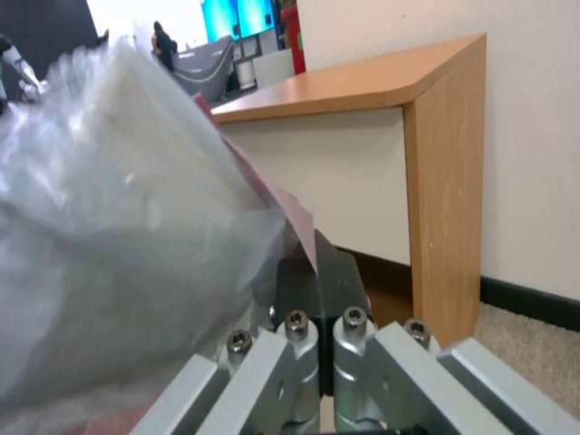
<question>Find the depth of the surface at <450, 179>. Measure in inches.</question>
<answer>16.5 in</answer>
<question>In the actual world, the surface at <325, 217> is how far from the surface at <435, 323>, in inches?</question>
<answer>7.7 in</answer>
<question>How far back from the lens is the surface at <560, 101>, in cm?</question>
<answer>49.3 cm</answer>
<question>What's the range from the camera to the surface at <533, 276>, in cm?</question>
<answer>61.9 cm</answer>
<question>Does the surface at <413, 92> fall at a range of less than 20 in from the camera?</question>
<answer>Yes</answer>
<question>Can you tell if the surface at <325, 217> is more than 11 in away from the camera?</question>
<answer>Yes</answer>
